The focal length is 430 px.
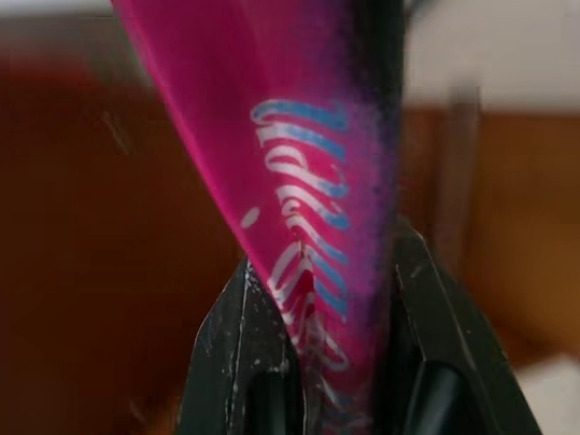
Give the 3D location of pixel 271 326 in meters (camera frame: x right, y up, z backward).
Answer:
(-0.003, -0.016, -0.064)

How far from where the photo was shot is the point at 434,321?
0.209 ft

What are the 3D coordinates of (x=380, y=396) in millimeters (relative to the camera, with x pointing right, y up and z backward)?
(14, -29, -69)

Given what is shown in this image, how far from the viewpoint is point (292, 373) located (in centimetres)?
6.2

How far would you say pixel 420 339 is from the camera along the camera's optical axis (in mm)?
61

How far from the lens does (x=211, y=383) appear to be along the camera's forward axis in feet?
0.20

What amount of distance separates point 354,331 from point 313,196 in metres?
0.02

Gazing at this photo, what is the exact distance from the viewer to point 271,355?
0.199ft

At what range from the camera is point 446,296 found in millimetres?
67

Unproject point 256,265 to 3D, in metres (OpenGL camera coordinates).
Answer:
(-0.005, -0.007, -0.063)

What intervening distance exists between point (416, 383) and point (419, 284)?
0.61 inches

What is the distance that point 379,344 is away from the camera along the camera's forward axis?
6.5 centimetres

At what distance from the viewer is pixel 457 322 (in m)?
0.06

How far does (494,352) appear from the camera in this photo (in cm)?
6.1

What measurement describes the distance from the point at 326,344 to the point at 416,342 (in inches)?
0.52

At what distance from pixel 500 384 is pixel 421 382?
0.034ft
